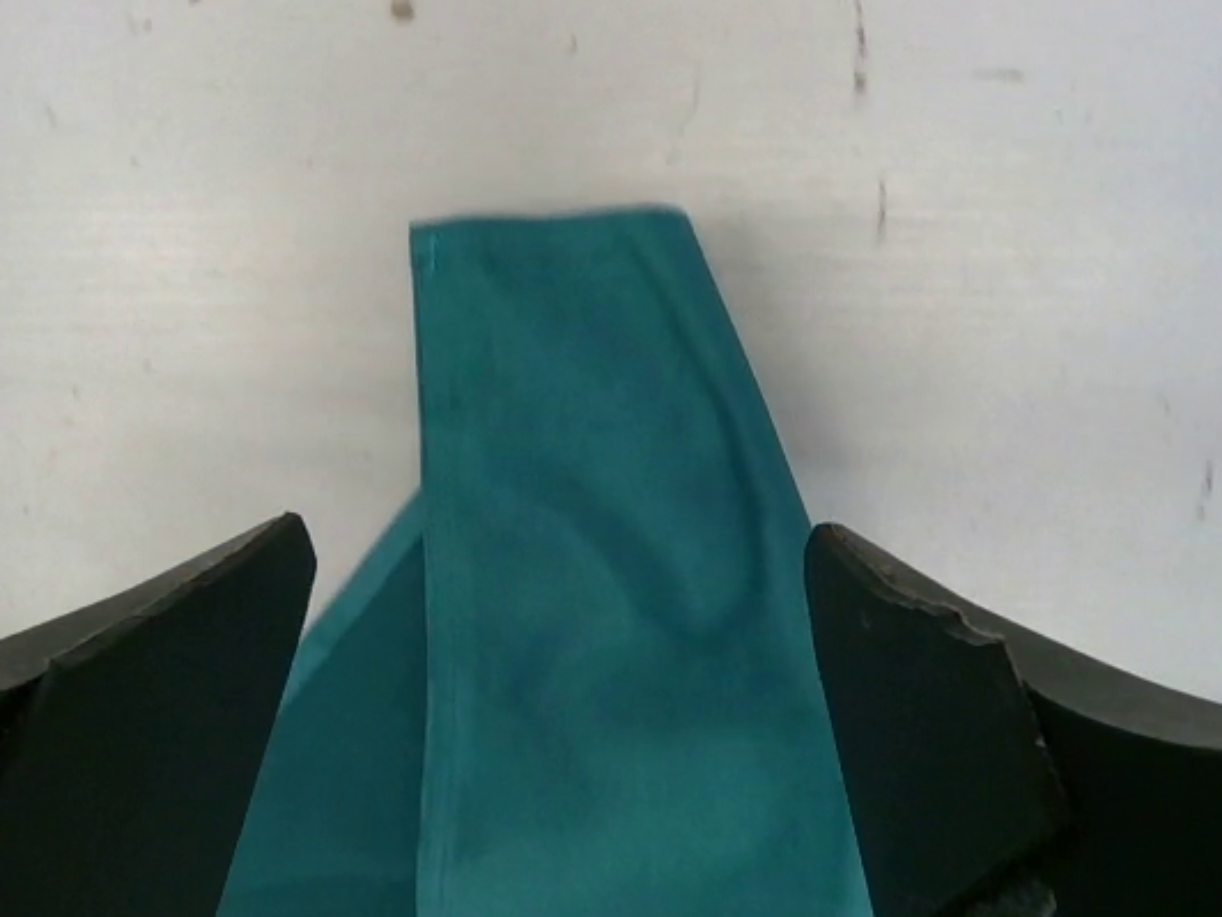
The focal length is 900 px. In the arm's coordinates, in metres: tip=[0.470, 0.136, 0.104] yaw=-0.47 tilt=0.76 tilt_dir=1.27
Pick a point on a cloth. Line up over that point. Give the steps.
Cloth: pixel (550, 766)
Going straight down, the gripper lands at: (620, 467)
Offset right in the image ≈ -0.020 m
Offset up in the image ≈ -0.087 m
Image right, in the arm's axes = (cos(yaw), sin(yaw)) = (cos(-0.47), sin(-0.47)) = (0.892, -0.453)
Image up, in the arm's axes = (-sin(yaw), cos(yaw)) = (0.453, 0.892)
Move = offset right * image right + offset up * image up = -0.020 * (0.892, -0.453) + (-0.087) * (0.453, 0.892) = (-0.057, -0.069) m
New position = tip + move = (0.470, 0.136) + (-0.057, -0.069) = (0.413, 0.067) m
Distance to move = sqrt((-0.057)^2 + (-0.069)^2) = 0.089 m
Already lined up (within 0.02 m)? 0.089 >= 0.02, so no
